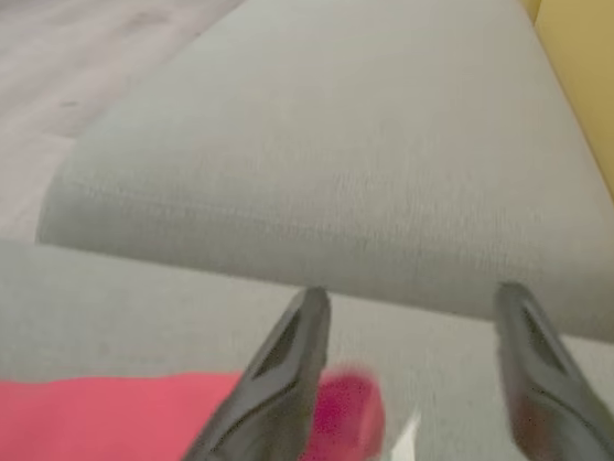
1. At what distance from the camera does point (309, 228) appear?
18.4 inches
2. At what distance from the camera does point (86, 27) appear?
68.8 inches
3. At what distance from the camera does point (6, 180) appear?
42.1 inches
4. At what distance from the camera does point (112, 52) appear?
62.9 inches
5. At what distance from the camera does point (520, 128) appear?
23.8 inches
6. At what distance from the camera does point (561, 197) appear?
19.7 inches
